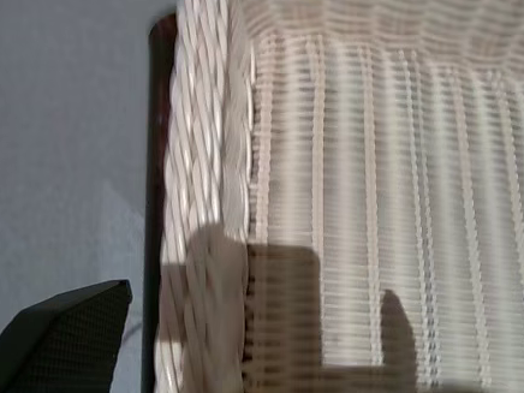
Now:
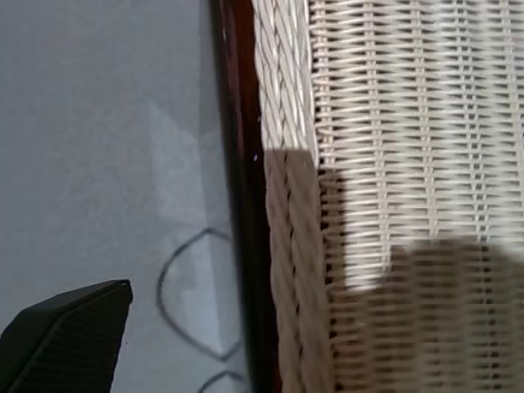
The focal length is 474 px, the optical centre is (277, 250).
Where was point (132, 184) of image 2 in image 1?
[74, 264]
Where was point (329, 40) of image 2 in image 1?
[273, 141]
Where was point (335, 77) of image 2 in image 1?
[277, 178]
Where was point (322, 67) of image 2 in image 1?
[263, 169]
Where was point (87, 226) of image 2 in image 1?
[16, 305]
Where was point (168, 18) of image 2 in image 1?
[136, 102]
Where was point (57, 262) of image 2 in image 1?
out of view
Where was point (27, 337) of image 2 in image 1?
on the gripper
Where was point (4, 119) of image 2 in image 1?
out of view
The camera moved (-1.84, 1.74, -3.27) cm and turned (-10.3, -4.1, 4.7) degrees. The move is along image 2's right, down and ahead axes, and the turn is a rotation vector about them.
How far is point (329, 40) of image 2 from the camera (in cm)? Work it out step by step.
Match in image 1: (273, 141)
Lens distortion: small
Corrected for the turn = (273, 141) rotated by (10.3, 4.1, -4.7) degrees = (295, 46)
Shift in x = 295 - 329 = -34 px
Pixels from centre = 295 - 277 = 18 px
Depth = (focal length * move right - pixels from centre * move ahead) / shift = (474 * (-1.84) - 18 * (-3.27)) / (-34) = (-872.16 - (-58.86)) / (-34) = -813.3 / (-34) = 23.9 cm
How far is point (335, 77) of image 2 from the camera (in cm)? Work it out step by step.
Match in image 1: (277, 178)
Lens distortion: small
Corrected for the turn = (277, 178) rotated by (10.3, 4.1, -4.7) degrees = (302, 86)
Shift in x = 302 - 335 = -33 px
Pixels from centre = 302 - 277 = 25 px
Depth = (focal length * move right - pixels from centre * move ahead) / shift = (474 * (-1.84) - 25 * (-3.27)) / (-33) = (-872.16 - (-81.75)) / (-33) = -790.41 / (-33) = 24.0 cm
